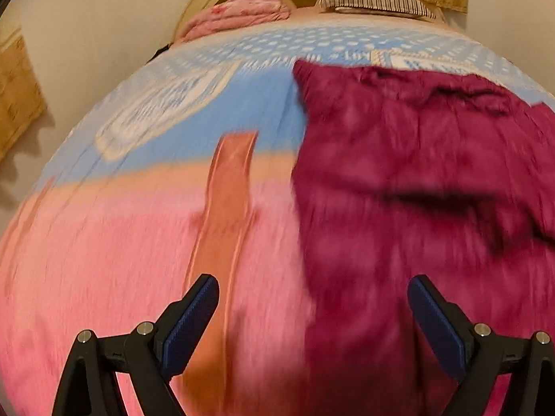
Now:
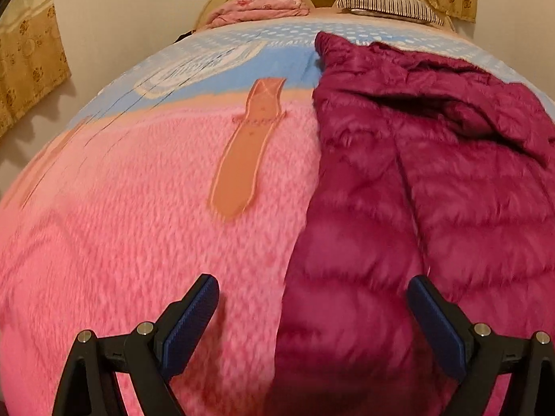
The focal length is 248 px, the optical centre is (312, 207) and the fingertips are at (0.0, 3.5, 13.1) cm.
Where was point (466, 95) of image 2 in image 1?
[506, 177]
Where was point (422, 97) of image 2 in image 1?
[451, 189]
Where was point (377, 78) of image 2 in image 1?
[381, 144]
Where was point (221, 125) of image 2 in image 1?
[176, 234]
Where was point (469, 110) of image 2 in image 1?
[512, 209]
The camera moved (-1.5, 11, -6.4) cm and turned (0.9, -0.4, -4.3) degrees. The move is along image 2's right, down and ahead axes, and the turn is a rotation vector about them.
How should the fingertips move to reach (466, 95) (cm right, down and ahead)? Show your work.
Match in image 1: (506, 177)
Lens distortion: too large to triangulate
Estimated depth ≈ 19.9 cm
Right of the camera ≈ 15.9 cm
Down from the camera ≈ -11.6 cm
From the fingertips = (right, down, depth) - fingertips = (15.9, -11.6, 19.9) - (0.0, 3.5, 13.1) = (15.9, -15.1, 6.8) cm
Would the fingertips close on that exact spot? no
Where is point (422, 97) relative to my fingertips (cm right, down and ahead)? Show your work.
Match in image 1: (451, 189)
Lens distortion: too large to triangulate
Estimated depth ≈ 21.5 cm
Right of the camera ≈ 11.2 cm
Down from the camera ≈ -11.3 cm
From the fingertips = (right, down, depth) - fingertips = (11.2, -11.3, 21.5) - (0.0, 3.5, 13.1) = (11.2, -14.8, 8.4) cm
Would the fingertips close on that exact spot? no
